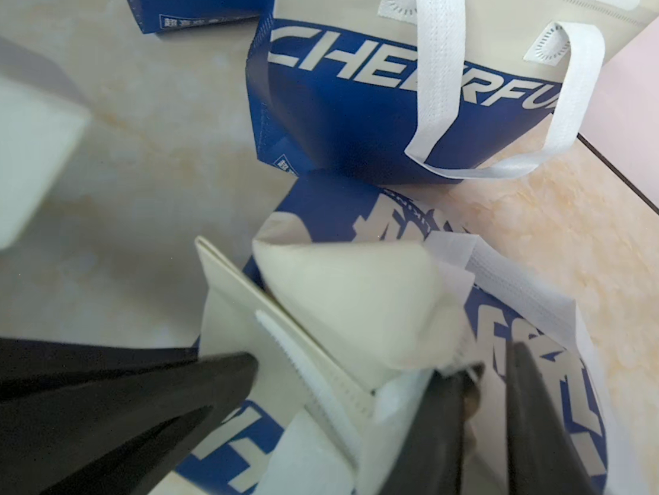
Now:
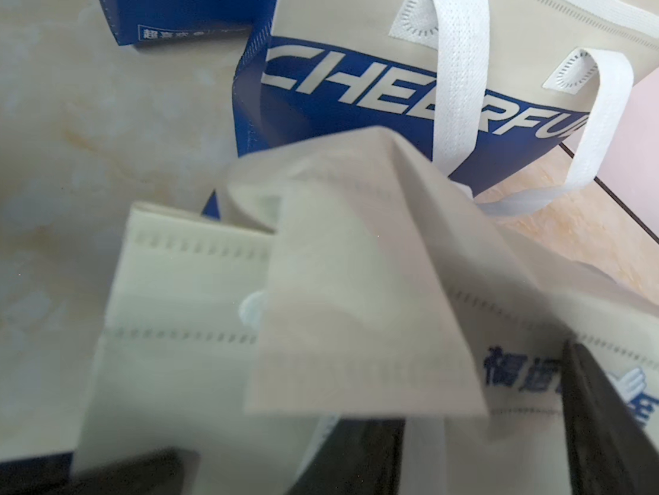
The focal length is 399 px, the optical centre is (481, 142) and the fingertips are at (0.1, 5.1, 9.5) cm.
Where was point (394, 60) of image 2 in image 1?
[385, 37]
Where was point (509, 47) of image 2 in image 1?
[489, 23]
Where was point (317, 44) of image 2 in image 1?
[314, 25]
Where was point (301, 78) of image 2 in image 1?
[303, 56]
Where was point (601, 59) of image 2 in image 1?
[572, 31]
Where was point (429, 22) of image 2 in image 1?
[412, 1]
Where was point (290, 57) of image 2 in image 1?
[291, 37]
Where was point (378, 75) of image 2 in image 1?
[372, 52]
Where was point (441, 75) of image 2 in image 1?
[421, 49]
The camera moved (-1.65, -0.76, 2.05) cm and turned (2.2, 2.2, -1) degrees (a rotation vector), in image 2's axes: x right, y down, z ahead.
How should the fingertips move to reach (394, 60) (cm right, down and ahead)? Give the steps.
Match in image 1: (385, 37)
Lens distortion: small
Corrected for the turn = (385, 37) rotated by (-2.2, -2.2, 1) degrees = (371, 50)
Shift in x = 371 − 394 = -23 px
Pixels from centre = 371 − 481 = -110 px
Depth = (focal length × move right − pixels from centre × move ahead) / shift = (399 × (-1.65) − (-110) × 2.05) / (-23) = (-658.35 − (-225.5)) / (-23) = -432.85 / (-23) = 18.8 cm
Right of the camera ≈ -4.1 cm
Down from the camera ≈ -3.6 cm
From the fingertips = (right, down, depth) − fingertips = (-4.1, -3.6, 18.8) − (0.1, 5.1, 9.5) = (-4.2, -8.7, 9.3) cm
Between the fingers? no
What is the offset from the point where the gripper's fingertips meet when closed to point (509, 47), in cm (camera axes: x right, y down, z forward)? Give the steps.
Match in image 1: (489, 23)
Lens distortion: small
Corrected for the turn = (489, 23) rotated by (-2.2, -2.2, 1) degrees = (476, 40)
Shift in x = 476 − 509 = -33 px
Pixels from centre = 476 − 481 = -5 px
Depth = (focal length × move right − pixels from centre × move ahead) / shift = (399 × (-1.65) − (-5) × 2.05) / (-33) = (-658.35 − (-10.25)) / (-33) = -648.1 / (-33) = 19.6 cm
Right of the camera ≈ 1.3 cm
Down from the camera ≈ -4.3 cm
From the fingertips = (right, down, depth) − fingertips = (1.3, -4.3, 19.6) − (0.1, 5.1, 9.5) = (1.2, -9.4, 10.1) cm
Between the fingers? no
